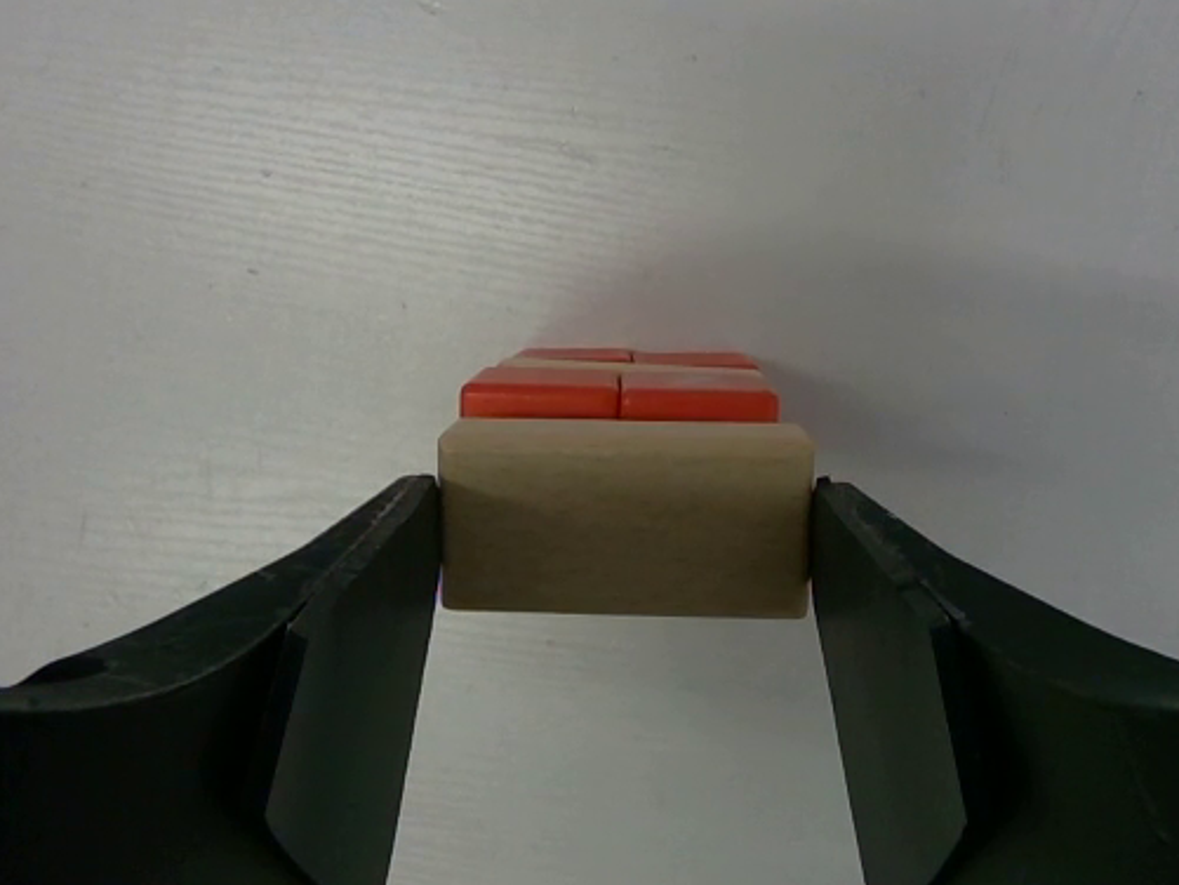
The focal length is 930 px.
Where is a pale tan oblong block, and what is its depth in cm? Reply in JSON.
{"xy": [570, 516], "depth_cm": 14.3}
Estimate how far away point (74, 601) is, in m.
0.25
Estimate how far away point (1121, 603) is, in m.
0.25
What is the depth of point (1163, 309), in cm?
24.1
